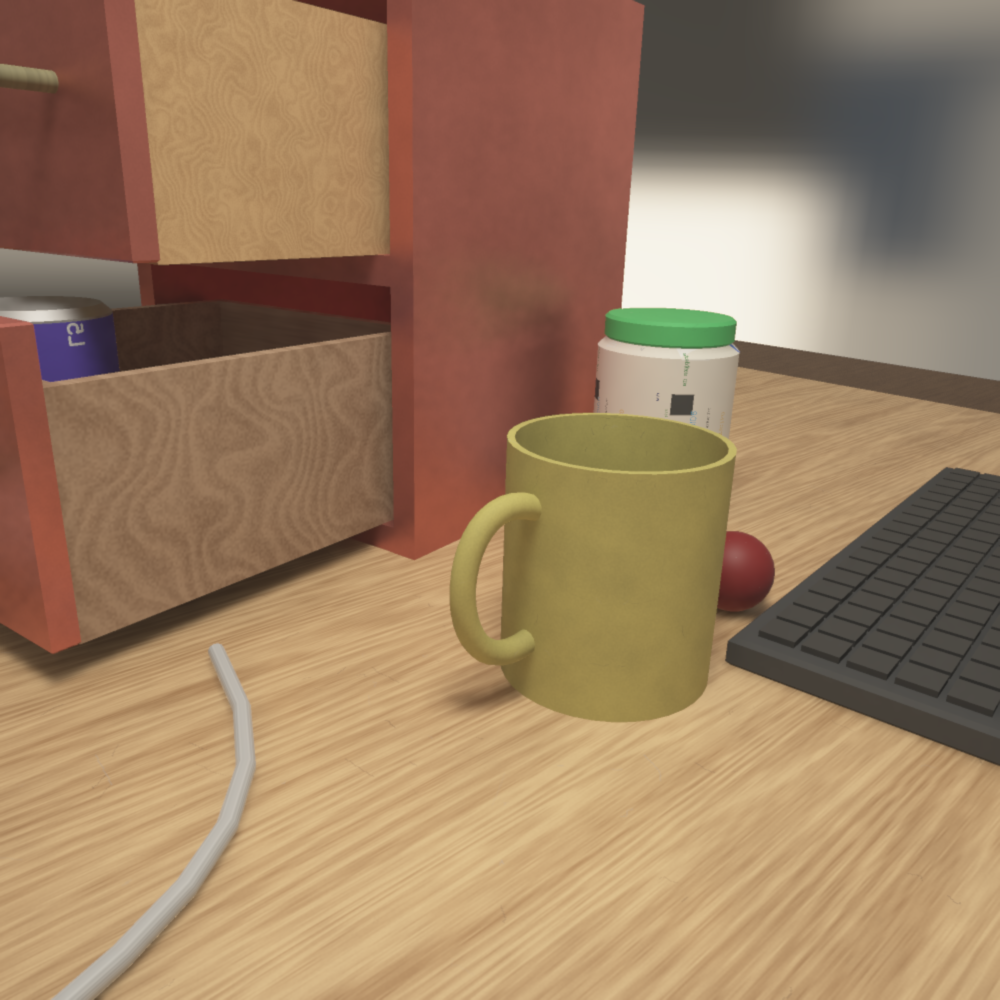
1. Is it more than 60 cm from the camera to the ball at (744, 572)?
Nope.
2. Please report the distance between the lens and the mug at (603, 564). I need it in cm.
31.1
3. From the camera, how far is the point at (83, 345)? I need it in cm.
37.7
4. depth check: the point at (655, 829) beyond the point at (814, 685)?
Nope.
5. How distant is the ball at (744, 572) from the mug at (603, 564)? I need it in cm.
12.2
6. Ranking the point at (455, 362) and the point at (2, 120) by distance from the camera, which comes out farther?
point at (455, 362)
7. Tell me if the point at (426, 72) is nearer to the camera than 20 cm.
Nope.
